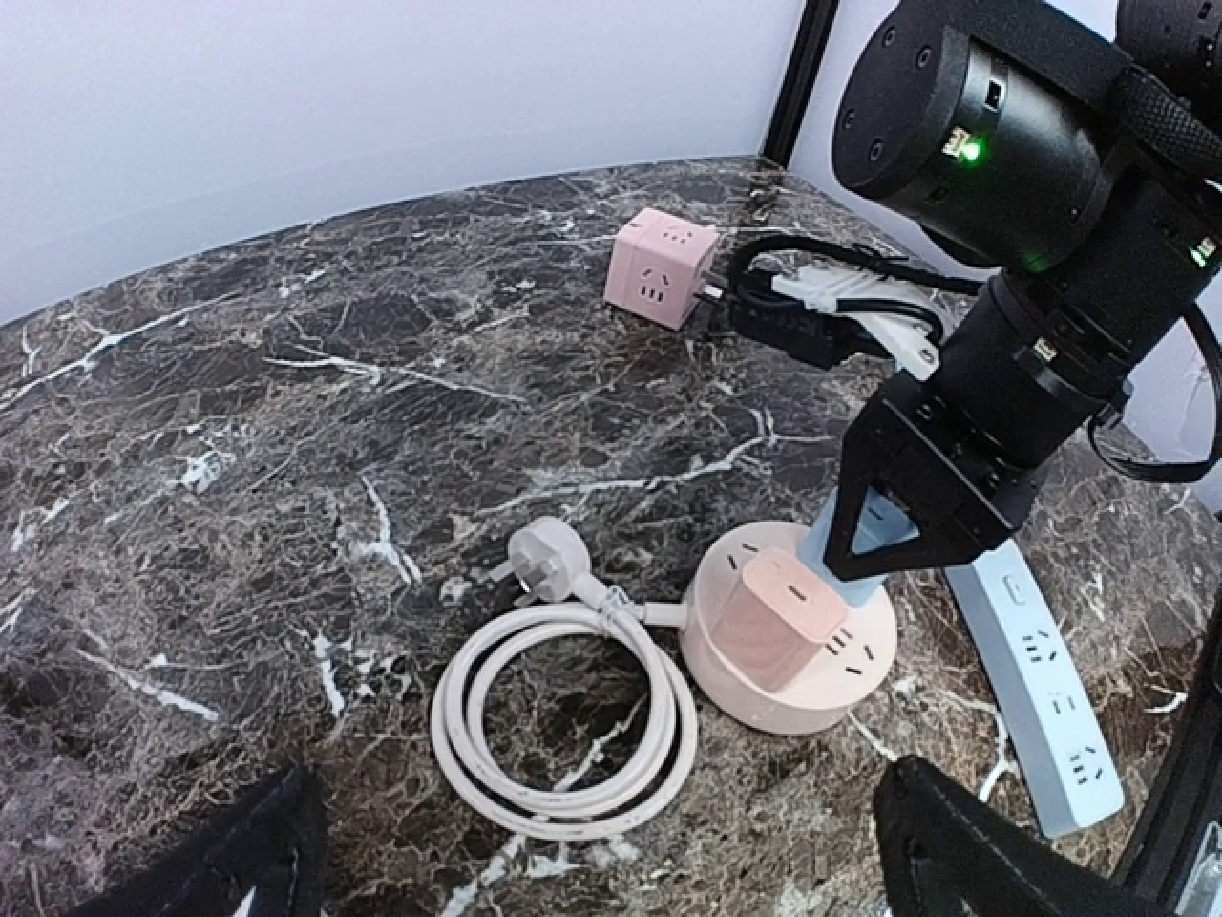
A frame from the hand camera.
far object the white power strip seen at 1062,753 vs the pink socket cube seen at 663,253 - the pink socket cube
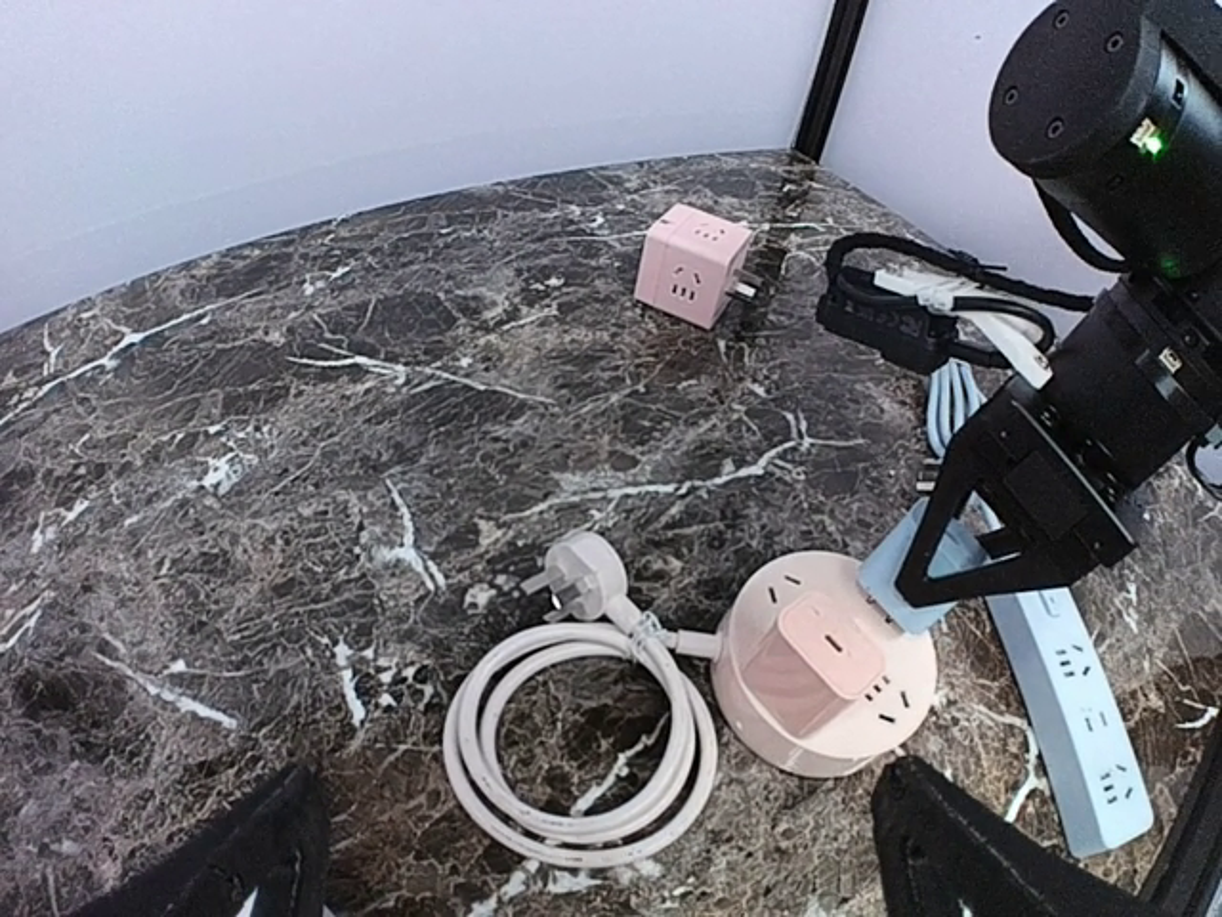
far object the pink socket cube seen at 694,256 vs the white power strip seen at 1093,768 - the pink socket cube
